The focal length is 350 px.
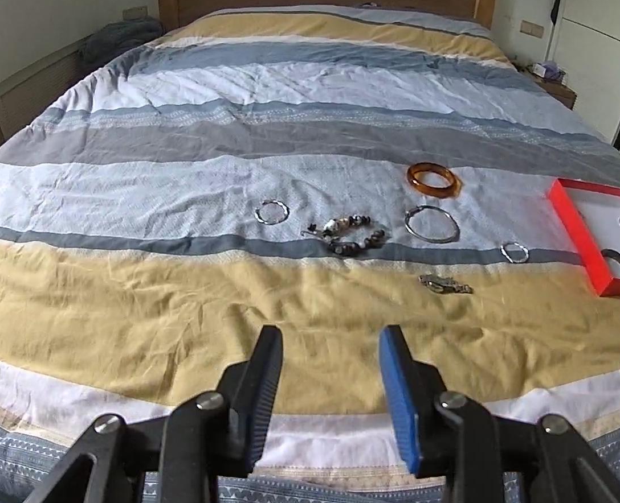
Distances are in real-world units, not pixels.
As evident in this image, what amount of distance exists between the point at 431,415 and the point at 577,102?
217.5cm

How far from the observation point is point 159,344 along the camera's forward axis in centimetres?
29.1

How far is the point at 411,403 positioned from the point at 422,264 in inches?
12.28

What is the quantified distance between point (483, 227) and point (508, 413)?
0.249 m

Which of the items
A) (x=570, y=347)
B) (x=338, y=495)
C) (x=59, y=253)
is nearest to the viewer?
(x=338, y=495)

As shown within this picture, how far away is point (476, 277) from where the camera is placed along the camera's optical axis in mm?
359

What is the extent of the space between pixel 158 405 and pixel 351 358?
16.9 cm

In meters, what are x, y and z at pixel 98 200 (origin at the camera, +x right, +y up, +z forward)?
(-0.310, 0.073, 0.443)

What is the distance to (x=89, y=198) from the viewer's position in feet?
1.461

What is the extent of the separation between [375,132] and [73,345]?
55.9 centimetres

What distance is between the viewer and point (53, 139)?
23.39 inches

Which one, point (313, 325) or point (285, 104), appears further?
point (285, 104)

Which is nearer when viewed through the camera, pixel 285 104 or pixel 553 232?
pixel 553 232

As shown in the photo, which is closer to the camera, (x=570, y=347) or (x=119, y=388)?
(x=119, y=388)

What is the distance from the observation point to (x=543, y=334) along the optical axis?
0.298 metres

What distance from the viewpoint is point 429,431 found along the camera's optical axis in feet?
0.230

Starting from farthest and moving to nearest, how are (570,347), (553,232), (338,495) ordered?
(553,232), (570,347), (338,495)

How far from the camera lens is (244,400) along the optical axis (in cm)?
8.0

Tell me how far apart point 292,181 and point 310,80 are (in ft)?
1.610

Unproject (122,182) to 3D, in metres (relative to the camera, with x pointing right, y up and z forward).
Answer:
(-0.286, 0.102, 0.472)

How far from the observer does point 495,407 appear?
248 mm

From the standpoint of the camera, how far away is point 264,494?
0.188 m

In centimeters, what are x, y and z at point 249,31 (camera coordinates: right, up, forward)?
(-26.4, 90.3, 122.6)
